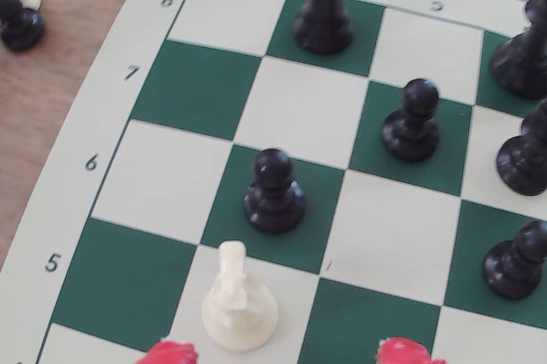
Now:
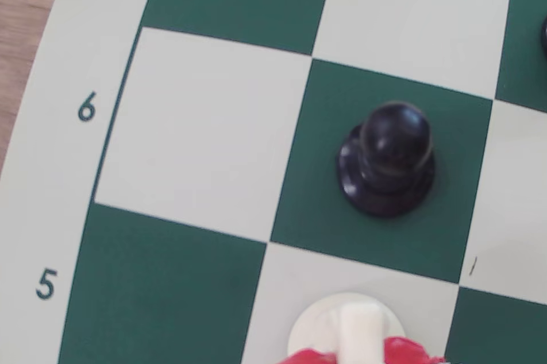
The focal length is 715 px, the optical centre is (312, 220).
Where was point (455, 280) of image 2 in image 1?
[317, 272]
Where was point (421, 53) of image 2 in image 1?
[302, 142]
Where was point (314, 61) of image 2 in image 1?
[234, 145]
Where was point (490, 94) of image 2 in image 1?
[344, 166]
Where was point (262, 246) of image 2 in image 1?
[194, 247]
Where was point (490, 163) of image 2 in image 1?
[342, 206]
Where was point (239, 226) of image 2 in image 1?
[181, 235]
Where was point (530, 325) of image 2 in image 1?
[368, 304]
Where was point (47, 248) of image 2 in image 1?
[55, 242]
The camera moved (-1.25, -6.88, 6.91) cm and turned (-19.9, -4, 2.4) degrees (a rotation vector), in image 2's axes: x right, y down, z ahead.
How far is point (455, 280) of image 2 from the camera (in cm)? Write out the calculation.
In image 1: (317, 272)
Lens distortion: small
With the camera's turn undone = (317, 272) rotated by (19.9, 4, -2.4) degrees = (365, 17)
Parallax in y = 17 − 280 = -263 px
Pixels from centre = 17 − 220 = -203 px
Depth = (focal length × move down − pixels from centre × move ahead) ÷ parallax = (715 × (-6.88) − (-203) × 6.91) ÷ (-263) = (-4919.2 − (-1402.73)) ÷ (-263) = -3516.47 ÷ (-263) = 13.4 cm
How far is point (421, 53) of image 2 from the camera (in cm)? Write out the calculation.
In image 1: (302, 142)
Lens distortion: too large to triangulate
Depth ≈ 13.9 cm
